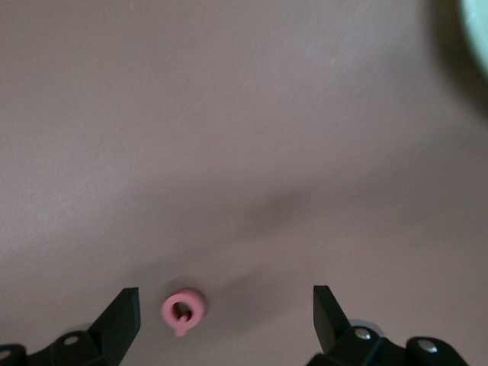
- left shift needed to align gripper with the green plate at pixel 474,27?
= No
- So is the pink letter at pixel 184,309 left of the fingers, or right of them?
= left
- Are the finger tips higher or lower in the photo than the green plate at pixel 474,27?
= Lower
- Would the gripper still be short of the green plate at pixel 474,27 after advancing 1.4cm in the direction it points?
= Yes
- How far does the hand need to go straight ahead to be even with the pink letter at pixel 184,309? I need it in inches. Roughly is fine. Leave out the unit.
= 3
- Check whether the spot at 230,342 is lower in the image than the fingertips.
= Yes
